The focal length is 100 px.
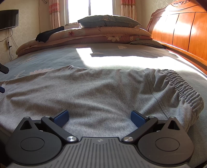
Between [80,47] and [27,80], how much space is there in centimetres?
56.0

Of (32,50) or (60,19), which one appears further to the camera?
(60,19)

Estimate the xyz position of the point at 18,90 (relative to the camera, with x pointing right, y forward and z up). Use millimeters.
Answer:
(-260, 223, -3)

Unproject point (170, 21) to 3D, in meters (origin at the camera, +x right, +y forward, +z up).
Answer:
(0.775, 0.651, 0.748)

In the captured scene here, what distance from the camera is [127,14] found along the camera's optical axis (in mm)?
1761

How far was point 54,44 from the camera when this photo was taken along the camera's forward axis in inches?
38.38

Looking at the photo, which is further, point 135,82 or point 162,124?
point 135,82

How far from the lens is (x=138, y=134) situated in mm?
61

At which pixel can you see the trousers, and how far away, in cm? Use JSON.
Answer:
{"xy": [103, 92], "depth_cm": 19.3}

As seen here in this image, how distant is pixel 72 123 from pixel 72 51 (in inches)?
23.68

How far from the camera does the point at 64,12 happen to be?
1.948 m

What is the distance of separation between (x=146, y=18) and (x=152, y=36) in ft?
3.495

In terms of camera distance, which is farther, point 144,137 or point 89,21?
point 89,21

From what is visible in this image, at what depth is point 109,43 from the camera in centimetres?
85.3

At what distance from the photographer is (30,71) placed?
1.199ft

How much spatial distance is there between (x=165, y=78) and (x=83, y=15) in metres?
2.861

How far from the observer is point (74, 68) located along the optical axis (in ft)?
0.919

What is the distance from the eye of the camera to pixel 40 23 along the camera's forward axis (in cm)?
186.2
